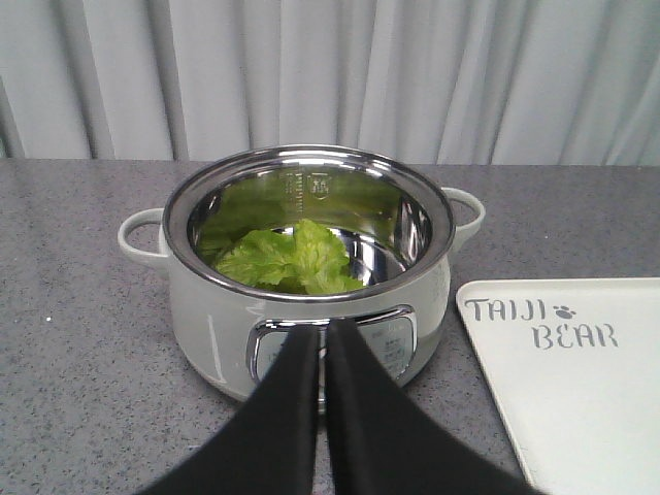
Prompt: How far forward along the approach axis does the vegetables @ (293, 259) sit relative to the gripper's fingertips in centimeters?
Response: The vegetables @ (293, 259) are 33 centimetres ahead.

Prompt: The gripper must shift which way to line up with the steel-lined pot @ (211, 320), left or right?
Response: The steel-lined pot @ (211, 320)? left.

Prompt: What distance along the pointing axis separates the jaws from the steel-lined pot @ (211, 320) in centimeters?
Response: 21 centimetres from the fingertips.

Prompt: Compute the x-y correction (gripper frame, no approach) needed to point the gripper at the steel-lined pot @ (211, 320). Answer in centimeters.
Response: Move 7 centimetres left and 12 centimetres down.

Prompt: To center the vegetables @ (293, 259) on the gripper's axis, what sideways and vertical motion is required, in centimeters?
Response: It's 2 centimetres left and 13 centimetres down in the gripper's frame.

